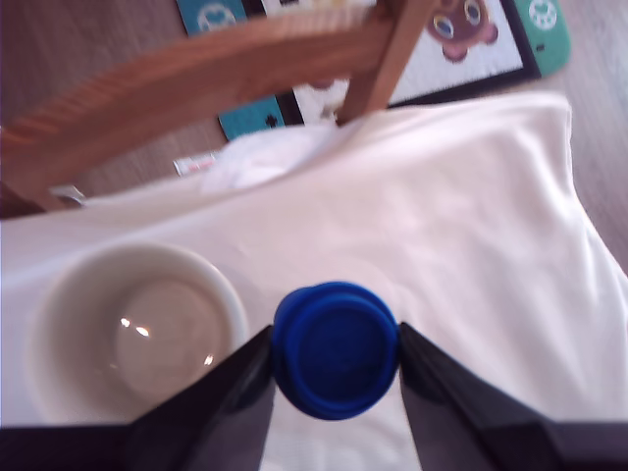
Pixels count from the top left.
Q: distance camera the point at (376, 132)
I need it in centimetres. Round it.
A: 30 cm
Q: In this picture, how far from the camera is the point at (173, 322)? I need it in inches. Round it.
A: 10 in
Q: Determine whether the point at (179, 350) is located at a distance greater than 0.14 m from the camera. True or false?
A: True
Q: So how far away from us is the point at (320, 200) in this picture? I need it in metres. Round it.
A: 0.28 m
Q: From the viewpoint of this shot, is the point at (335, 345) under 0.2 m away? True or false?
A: True
